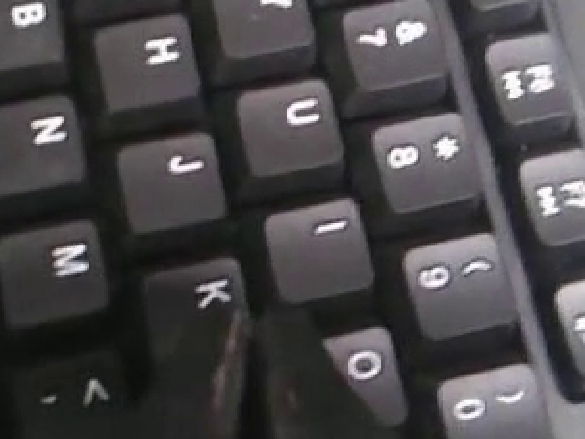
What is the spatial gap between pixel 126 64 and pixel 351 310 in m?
0.050

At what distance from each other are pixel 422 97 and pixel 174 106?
38 mm

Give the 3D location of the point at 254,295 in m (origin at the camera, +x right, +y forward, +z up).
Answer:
(-0.005, 0.138, -0.011)

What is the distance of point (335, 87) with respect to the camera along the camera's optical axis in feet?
0.478

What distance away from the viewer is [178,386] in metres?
0.094

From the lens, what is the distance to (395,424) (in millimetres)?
138

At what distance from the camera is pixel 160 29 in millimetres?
142

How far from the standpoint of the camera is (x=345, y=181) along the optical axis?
0.143m

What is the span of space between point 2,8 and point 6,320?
4.7 centimetres

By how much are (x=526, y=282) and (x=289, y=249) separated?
0.118 ft

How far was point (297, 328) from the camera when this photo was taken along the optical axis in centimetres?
10.9

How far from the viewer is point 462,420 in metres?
0.138

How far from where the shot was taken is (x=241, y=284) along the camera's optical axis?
5.38 inches

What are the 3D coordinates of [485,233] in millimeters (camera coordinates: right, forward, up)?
(29, 145, -2)

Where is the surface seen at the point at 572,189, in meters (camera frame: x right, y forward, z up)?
(0.042, 0.146, 0.005)

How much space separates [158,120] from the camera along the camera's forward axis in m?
0.141

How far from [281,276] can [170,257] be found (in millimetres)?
16
